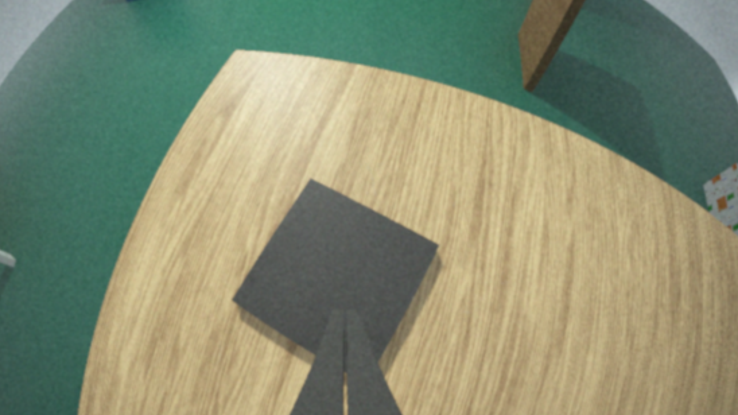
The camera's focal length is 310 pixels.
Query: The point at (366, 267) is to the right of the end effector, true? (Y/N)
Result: Y
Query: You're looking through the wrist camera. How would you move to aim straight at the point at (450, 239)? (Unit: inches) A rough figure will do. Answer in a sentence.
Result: In its own frame, the gripper should go toward the point at (450, 239) by 3 inches to the right and 0 inches up.
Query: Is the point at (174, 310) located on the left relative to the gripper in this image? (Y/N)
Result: Y
